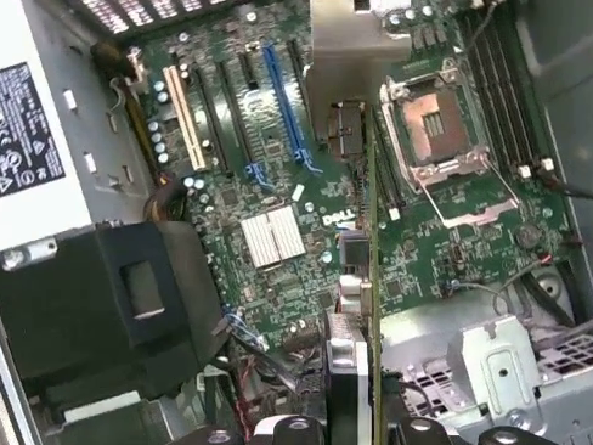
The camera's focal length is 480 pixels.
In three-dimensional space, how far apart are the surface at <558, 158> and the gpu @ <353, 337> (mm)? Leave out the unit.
340
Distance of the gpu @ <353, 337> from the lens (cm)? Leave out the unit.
13.8
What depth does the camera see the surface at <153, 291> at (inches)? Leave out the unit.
11.0
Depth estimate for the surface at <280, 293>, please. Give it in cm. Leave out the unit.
40.5
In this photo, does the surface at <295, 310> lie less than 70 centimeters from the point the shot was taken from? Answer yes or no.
Yes.
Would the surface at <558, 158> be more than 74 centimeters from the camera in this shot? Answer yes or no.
No.
